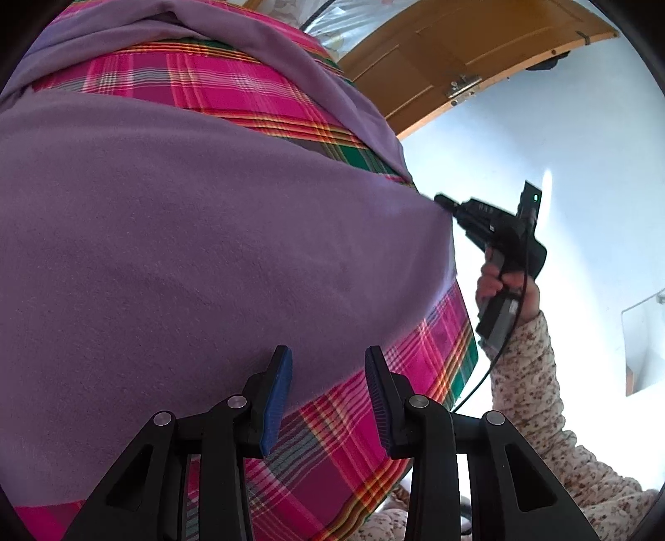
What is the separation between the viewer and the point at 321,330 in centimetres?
14.8

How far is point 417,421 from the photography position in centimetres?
7.1

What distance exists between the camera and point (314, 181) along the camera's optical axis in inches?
7.27

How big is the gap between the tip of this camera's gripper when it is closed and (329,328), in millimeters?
24

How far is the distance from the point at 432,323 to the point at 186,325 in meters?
0.23

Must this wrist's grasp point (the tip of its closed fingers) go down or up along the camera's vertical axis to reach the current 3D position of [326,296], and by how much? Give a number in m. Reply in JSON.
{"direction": "up", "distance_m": 0.028}

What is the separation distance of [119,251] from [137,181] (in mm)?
38

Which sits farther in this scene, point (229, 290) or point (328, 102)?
point (328, 102)

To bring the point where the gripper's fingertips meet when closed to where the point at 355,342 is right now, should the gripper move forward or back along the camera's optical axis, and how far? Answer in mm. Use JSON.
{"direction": "forward", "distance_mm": 34}

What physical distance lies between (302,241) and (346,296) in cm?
4.6

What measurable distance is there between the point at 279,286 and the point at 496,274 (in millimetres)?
276

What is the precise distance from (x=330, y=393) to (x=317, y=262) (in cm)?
8.1

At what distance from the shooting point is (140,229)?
91 mm

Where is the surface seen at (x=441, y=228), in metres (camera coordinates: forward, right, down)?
(0.294, 0.137, -0.071)

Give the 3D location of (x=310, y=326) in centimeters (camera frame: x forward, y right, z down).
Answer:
(14.4, -1.2, 2.3)

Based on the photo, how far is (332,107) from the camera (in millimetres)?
257

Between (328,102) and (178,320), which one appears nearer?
(178,320)

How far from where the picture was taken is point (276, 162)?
0.16 m

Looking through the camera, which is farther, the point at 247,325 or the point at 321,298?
the point at 321,298

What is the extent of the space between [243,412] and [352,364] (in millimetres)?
97

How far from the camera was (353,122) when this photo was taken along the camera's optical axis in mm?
271

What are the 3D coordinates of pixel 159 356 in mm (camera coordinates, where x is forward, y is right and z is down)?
(87, -72, 30)

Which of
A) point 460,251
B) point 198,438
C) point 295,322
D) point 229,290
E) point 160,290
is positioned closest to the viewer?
point 198,438

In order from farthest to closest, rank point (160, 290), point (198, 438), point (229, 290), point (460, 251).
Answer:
1. point (460, 251)
2. point (229, 290)
3. point (160, 290)
4. point (198, 438)

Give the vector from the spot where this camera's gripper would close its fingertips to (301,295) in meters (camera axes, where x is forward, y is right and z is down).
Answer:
(0.015, -0.017, -0.029)

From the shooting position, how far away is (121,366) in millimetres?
73

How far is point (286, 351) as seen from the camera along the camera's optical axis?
4.42 inches
